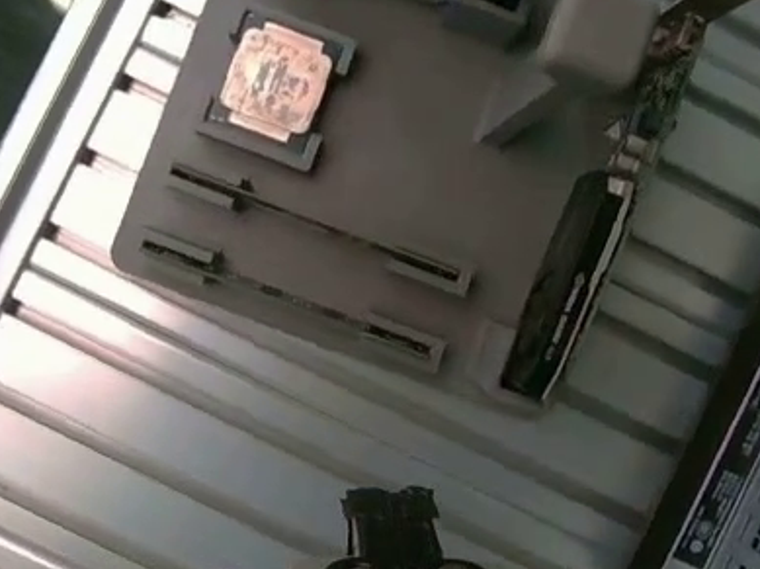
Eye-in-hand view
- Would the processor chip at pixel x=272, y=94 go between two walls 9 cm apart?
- yep
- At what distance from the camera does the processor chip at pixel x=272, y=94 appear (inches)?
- 13.8 in or so.
